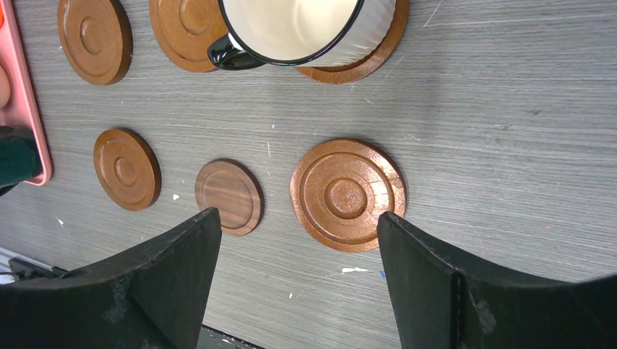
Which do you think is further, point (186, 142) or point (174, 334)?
point (186, 142)

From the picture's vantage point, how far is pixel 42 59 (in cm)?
41.6

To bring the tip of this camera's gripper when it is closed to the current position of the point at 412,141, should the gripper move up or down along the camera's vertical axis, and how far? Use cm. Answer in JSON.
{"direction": "up", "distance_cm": 4.9}

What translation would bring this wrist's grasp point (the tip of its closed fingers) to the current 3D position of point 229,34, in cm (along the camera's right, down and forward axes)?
(-4.4, -10.9, 4.8)

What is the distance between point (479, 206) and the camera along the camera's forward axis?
255 mm

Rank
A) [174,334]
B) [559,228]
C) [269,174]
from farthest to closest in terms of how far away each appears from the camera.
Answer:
[269,174]
[559,228]
[174,334]

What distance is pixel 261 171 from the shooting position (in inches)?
12.99

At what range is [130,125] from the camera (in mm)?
387

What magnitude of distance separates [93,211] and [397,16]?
1.604 ft

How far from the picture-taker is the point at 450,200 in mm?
262

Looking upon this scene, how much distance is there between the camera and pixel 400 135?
0.865ft

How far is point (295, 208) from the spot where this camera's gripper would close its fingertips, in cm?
16.5

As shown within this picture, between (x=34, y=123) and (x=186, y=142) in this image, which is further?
(x=34, y=123)

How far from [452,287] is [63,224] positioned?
0.624 meters

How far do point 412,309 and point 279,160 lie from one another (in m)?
0.232

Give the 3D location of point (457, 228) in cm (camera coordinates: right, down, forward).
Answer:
(13.0, 4.3, 26.7)

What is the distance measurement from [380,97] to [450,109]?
2.16 inches

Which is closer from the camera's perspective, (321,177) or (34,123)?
(321,177)

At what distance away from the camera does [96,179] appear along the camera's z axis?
44.7 centimetres

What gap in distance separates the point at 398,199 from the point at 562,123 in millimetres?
126

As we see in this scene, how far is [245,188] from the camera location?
0.337 metres

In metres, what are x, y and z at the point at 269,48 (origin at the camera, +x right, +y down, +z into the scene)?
(-0.022, -0.080, 0.193)

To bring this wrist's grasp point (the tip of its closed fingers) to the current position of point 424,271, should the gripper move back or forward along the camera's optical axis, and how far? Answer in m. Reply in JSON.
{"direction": "back", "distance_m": 0.056}

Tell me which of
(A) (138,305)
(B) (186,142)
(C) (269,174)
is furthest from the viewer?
(B) (186,142)

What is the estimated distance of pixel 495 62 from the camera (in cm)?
22.3

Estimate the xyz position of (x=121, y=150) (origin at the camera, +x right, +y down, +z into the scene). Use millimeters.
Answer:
(-231, -35, 394)

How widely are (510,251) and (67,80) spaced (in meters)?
0.540
